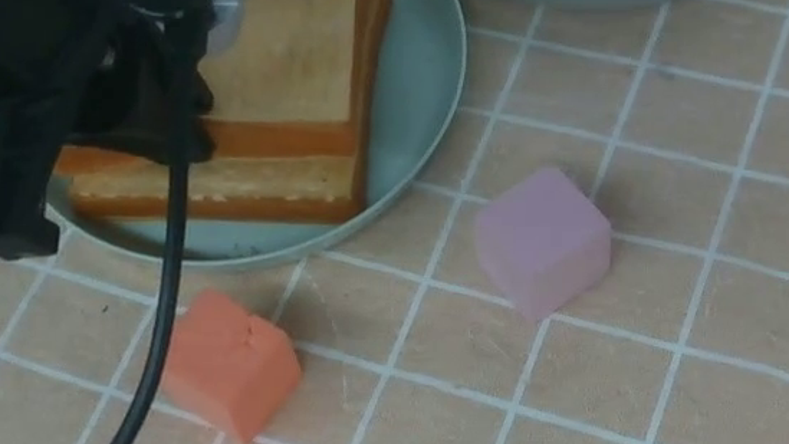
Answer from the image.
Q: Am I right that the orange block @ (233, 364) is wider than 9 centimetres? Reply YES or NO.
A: NO.
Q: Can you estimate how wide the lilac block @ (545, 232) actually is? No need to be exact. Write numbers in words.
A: Four centimetres.
